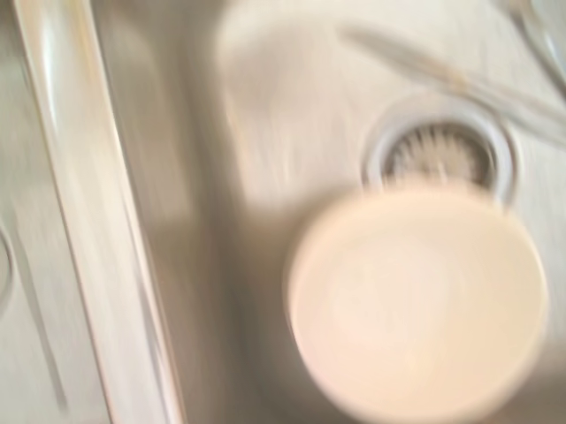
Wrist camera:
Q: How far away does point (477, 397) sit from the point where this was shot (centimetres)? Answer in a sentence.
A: Point (477, 397) appears at a camera distance of 31.6cm.
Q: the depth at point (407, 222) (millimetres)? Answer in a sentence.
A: In this image, the depth of point (407, 222) is roughly 320mm.
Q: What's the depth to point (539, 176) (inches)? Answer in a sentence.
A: Point (539, 176) has a depth from the camera of 16.4in.
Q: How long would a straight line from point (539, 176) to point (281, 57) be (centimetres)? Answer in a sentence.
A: The straight-line distance between point (539, 176) and point (281, 57) is 22.0cm.
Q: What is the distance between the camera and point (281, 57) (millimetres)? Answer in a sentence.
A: Point (281, 57) is at a depth of 402mm.
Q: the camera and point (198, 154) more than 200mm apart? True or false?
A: true
